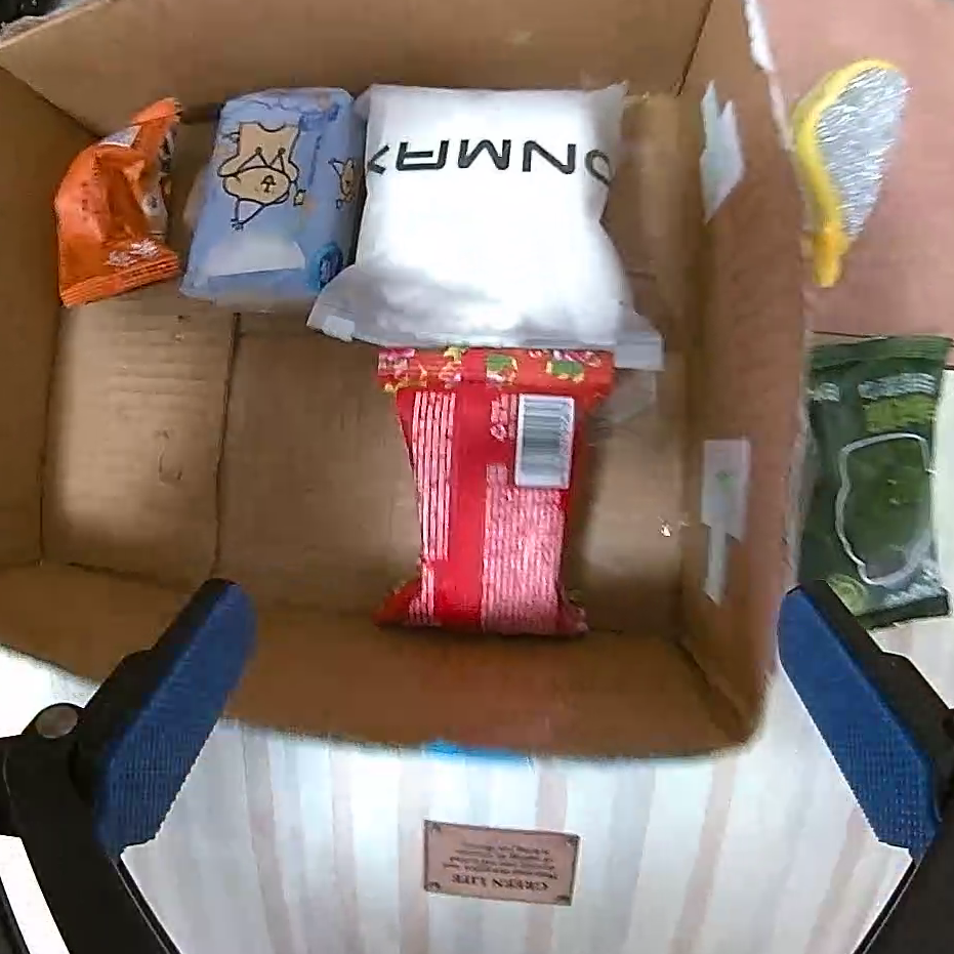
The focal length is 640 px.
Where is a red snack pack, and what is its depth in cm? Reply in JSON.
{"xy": [492, 489], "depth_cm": 21.4}
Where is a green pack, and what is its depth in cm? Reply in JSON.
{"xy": [878, 479], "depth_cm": 21.9}
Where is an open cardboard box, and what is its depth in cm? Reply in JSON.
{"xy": [745, 325], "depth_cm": 18.8}
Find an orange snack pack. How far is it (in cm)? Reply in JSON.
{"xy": [113, 222], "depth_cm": 23.9}
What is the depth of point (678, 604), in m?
0.241
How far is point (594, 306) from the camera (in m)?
0.211
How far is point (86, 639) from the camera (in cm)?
17.5
